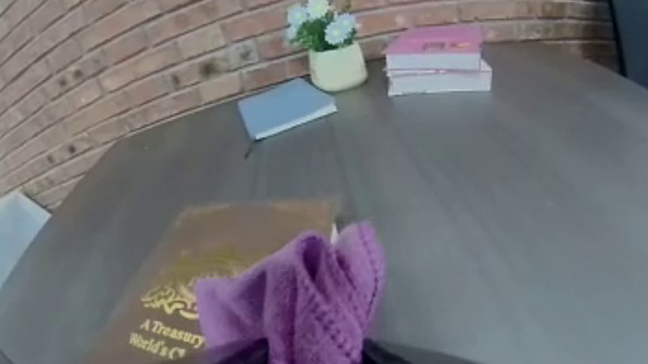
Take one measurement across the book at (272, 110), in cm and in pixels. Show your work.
True size ~ 15.2 cm
Endpoints: (243, 122), (321, 92)
Apparent size = sqrt((321 - 243)**2 + (122 - 92)**2) = 84 px
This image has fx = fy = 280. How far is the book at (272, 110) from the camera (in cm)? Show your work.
Depth = focal length * true size / apparent size = 280 * 15.2 / 84 = 50.7 cm
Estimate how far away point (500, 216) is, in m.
0.216
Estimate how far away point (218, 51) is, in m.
0.584
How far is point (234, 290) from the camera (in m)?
0.125
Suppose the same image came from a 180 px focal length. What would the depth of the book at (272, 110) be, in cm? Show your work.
Depth = focal length * true size / apparent size = 180 * 15.2 / 84 = 32.6 cm
